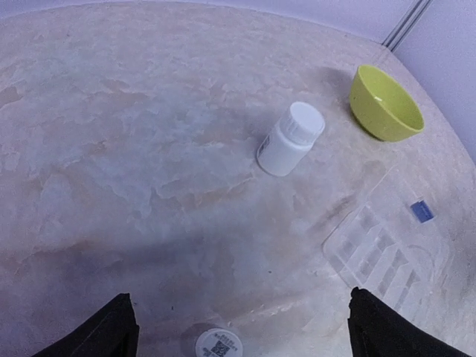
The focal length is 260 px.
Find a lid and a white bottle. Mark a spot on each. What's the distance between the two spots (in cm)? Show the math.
Lid: at (217, 342), depth ≈ 12.8 cm
White bottle: at (293, 135), depth ≈ 17.6 cm
Gap across the image ≈ 13.1 cm
Depth gap = 17.6 − 12.8 = 4.8 cm
Total distance = √(gap across the image² + depth gap²) = √(13.1² + 4.8²) = 14.0 cm
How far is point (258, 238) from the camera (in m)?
0.181
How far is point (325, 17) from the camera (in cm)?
48.8
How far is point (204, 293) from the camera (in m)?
0.151
